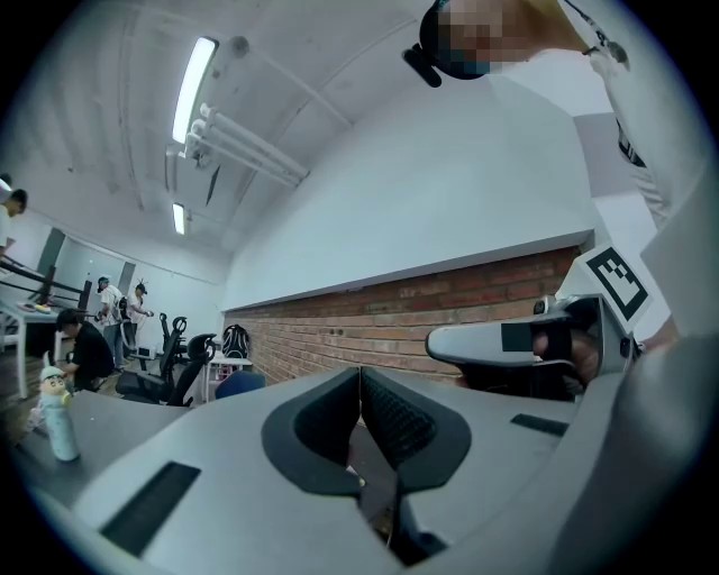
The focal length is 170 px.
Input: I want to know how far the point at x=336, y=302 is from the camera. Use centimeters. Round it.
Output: Close to 102 centimeters.
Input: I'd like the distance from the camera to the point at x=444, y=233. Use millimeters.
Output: Around 557 millimeters.
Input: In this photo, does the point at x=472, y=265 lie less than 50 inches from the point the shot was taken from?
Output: Yes
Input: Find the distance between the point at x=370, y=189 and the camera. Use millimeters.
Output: Depth: 894 millimeters.
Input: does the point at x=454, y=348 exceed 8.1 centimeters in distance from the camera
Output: Yes
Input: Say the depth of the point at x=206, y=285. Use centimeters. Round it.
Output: Roughly 349 centimeters.
